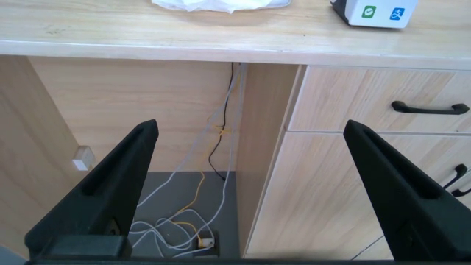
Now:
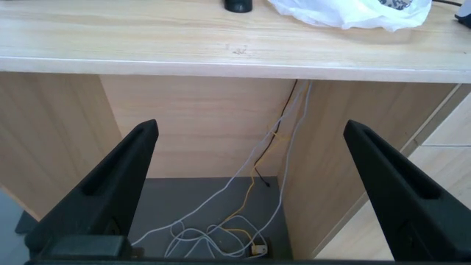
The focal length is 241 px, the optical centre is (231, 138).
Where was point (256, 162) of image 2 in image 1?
[209, 156]
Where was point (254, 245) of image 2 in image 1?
[200, 238]
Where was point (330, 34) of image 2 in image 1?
[172, 16]
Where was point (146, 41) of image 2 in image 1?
out of view
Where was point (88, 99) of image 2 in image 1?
[17, 89]
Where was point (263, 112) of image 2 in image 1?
[205, 105]
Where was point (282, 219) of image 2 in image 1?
[235, 214]
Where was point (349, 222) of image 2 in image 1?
[260, 213]
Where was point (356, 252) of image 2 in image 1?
[287, 245]
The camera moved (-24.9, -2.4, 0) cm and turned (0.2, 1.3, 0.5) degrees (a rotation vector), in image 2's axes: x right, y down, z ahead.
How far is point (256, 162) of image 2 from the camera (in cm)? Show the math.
Match in image 1: (209, 156)
Lens distortion: small
With the camera's turn undone = (209, 156) rotated by (-0.2, -1.3, -0.5) degrees = (204, 157)
Disparity in x = 204 − 256 = -52 px
Pixels from centre = 204 − 231 = -27 px
Depth = (focal length × move right − pixels from centre × move ahead) ÷ disparity = (241 × (-24.9) − (-27) × 0) ÷ (-52) = (-6000.9 − 0) ÷ (-52) = -6000.9 ÷ (-52) = 115.4 cm
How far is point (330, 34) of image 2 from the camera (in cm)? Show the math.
Match in image 1: (172, 16)
Lens distortion: small
With the camera's turn undone = (172, 16) rotated by (-0.2, -1.3, -0.5) degrees = (165, 17)
Disparity in x = 165 − 330 = -165 px
Pixels from centre = 165 − 231 = -66 px
Depth = (focal length × move right − pixels from centre × move ahead) ÷ disparity = (241 × (-24.9) − (-66) × 0) ÷ (-165) = (-6000.9 − 0) ÷ (-165) = -6000.9 ÷ (-165) = 36.4 cm
